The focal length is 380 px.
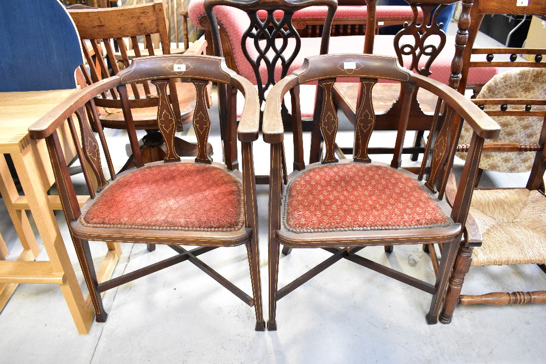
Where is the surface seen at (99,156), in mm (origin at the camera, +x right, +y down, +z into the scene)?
(-605, -89, 1339)

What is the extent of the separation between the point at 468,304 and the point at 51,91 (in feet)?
5.83

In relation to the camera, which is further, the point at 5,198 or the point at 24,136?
the point at 5,198

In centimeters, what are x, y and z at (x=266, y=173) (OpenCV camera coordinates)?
(-4, -5, 230)

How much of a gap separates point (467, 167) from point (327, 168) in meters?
0.49

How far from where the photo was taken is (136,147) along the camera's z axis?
148cm

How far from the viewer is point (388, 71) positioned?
1.39 meters

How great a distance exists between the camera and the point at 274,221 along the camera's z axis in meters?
1.15

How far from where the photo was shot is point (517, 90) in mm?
1577

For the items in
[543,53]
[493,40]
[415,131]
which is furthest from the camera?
[493,40]

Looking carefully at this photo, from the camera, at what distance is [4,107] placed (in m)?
1.32

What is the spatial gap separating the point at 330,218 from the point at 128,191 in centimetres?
68

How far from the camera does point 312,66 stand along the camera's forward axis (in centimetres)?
138

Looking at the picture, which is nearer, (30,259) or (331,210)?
(331,210)

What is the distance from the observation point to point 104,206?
1240 mm

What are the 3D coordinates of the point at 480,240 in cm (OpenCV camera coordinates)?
(65, 18, 121)

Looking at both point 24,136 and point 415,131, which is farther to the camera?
point 415,131

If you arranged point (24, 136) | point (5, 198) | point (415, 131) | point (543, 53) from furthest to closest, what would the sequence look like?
point (415, 131)
point (5, 198)
point (543, 53)
point (24, 136)

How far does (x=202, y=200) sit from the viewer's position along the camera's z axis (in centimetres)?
125

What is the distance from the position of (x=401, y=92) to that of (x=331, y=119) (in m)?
0.50

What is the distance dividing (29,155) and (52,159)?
2.8 inches

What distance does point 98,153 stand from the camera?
4.41ft

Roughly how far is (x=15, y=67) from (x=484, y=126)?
1648mm
